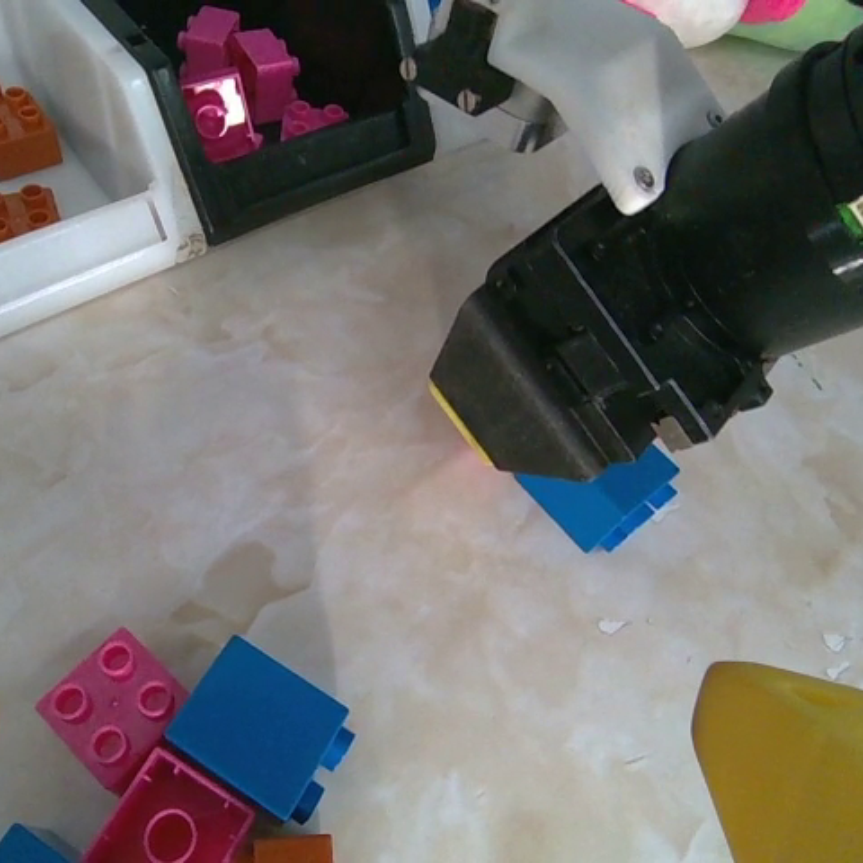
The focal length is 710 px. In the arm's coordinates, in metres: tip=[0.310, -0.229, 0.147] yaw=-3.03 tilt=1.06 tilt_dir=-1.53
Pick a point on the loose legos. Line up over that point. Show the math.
Loose legos: pixel (195, 756)
Where the gripper would land: (290, 800)
Offset right in the image ≈ -0.024 m
Offset up in the image ≈ 0.010 m
Image right, in the arm's axes = (cos(yaw), sin(yaw)) = (cos(-3.03), sin(-3.03)) = (-0.994, -0.111)
Image up, in the arm's axes = (-sin(yaw), cos(yaw)) = (0.111, -0.994)
Move = offset right · image right + offset up · image up = -0.024 · (-0.994, -0.111) + 0.010 · (0.111, -0.994) = (0.025, -0.007) m
Goal = tip + move = (0.310, -0.229) + (0.025, -0.007) = (0.335, -0.236) m
Length of the move = √(0.025² + (-0.007)²) = 0.026 m
Lined up before moving (within 0.02 m)? 0.026 ≥ 0.02, so no
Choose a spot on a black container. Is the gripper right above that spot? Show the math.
Black container: pixel (313, 153)
Where the gripper would land: (290, 800)
Offset right in the image ≈ -0.001 m
Offset up in the image ≈ 0.242 m
Image right, in the arm's axes = (cos(yaw), sin(yaw)) = (cos(-3.03), sin(-3.03)) = (-0.994, -0.111)
Image up, in the arm's axes = (-sin(yaw), cos(yaw)) = (0.111, -0.994)
Move = offset right · image right + offset up · image up = -0.001 · (-0.994, -0.111) + 0.242 · (0.111, -0.994) = (0.028, -0.240) m
Goal = tip + move = (0.310, -0.229) + (0.028, -0.240) = (0.338, -0.469) m
Length of the move = √(0.028² + (-0.240)²) = 0.242 m
Lined up (within 0.02 m)? 0.242 ≥ 0.02, so no
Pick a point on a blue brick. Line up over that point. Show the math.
Blue brick: pixel (606, 500)
Where the gripper would land: (290, 800)
Offset right in the image ≈ 0.101 m
Offset up in the image ≈ 0.090 m
Image right, in the arm's axes = (cos(yaw), sin(yaw)) = (cos(-3.03), sin(-3.03)) = (-0.994, -0.111)
Image up, in the arm's axes = (-sin(yaw), cos(yaw)) = (0.111, -0.994)
Move = offset right · image right + offset up · image up = 0.101 · (-0.994, -0.111) + 0.090 · (0.111, -0.994) = (-0.090, -0.101) m
Goal = tip + move = (0.310, -0.229) + (-0.090, -0.101) = (0.220, -0.330) m
Length of the move = √((-0.090)² + (-0.101)²) = 0.135 m
Lined up before moving (within 0.02 m)? 0.135 ≥ 0.02, so no
